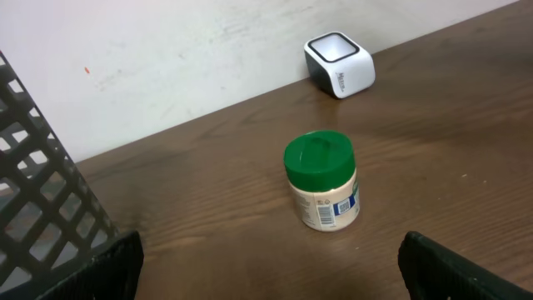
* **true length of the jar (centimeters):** 10.1
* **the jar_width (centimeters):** 6.2
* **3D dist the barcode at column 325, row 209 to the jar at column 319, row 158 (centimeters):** 5.0
